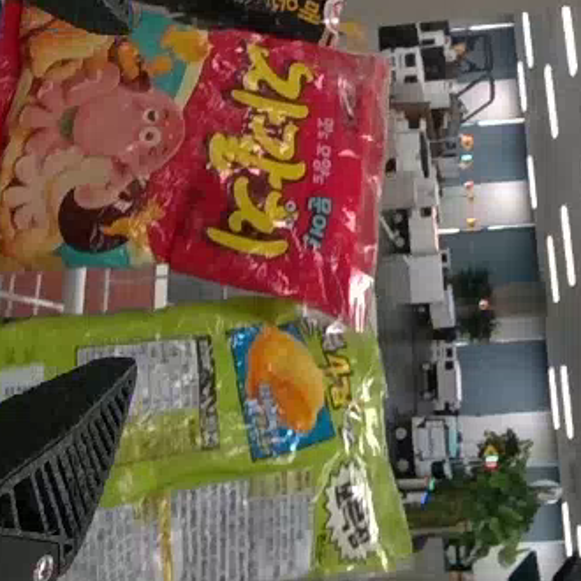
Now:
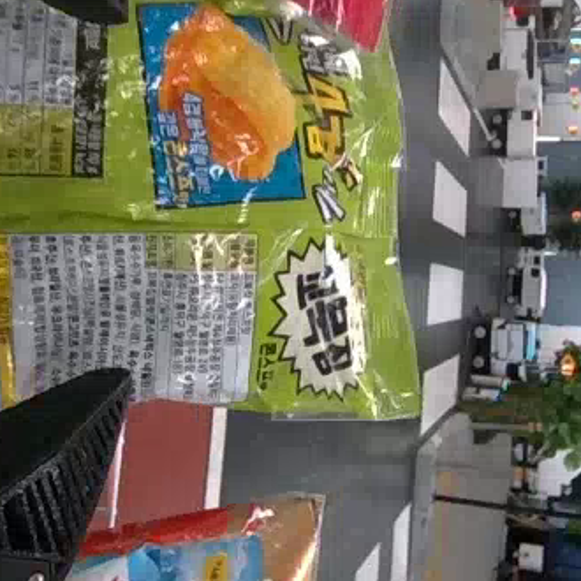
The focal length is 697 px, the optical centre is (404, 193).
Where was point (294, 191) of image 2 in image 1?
[329, 433]
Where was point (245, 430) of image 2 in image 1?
hidden
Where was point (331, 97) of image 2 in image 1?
[341, 365]
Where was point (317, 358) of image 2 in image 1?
[350, 538]
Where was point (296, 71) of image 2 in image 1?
[319, 352]
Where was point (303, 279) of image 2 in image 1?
[338, 488]
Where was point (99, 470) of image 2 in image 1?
on the gripper
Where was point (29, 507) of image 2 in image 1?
on the gripper
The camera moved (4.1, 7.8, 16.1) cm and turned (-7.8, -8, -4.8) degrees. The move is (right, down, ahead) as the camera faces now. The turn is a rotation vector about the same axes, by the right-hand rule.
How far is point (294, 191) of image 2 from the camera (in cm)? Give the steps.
Match in image 1: (329, 433)
Lens distortion: small
Corrected for the turn = (329, 433) rotated by (7.8, 8, 4.8) degrees = (412, 327)
Parallax in y = 327 - 191 = 136 px
Pixels from centre = 327 - 193 = 134 px
Depth = (focal length · move down - pixels from centre · move ahead) / parallax = (697 · 7.8 - 134 · 16.1) / 136 = (5436.6 - 2157.4) / 136 = 3279.2 / 136 = 24.1 cm
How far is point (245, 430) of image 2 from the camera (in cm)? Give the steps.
Match in image 1: hidden, so can't triangulate
Depth ≈ 278.7 cm
